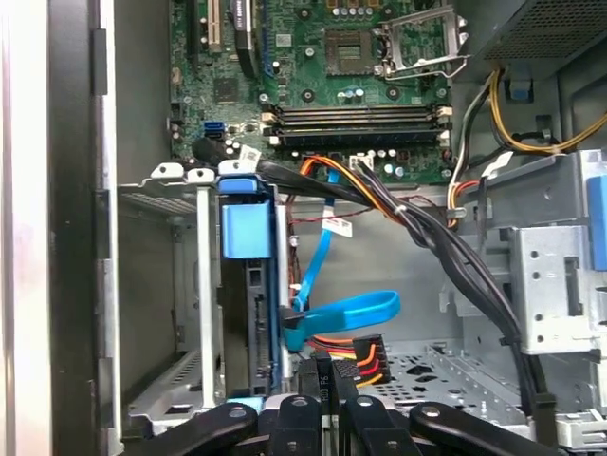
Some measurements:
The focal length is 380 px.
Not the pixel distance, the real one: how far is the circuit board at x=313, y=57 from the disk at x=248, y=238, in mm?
Estimated: 220 millimeters.
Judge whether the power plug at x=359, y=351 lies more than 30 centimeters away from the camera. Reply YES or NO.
NO.
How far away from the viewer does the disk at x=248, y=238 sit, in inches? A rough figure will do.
7 inches, roughly.
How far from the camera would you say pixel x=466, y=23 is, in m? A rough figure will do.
Pixel x=466, y=23 sits about 0.31 meters away.
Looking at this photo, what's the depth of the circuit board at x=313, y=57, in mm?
Depth: 331 millimeters.
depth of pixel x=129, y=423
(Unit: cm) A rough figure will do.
Around 17 centimeters.
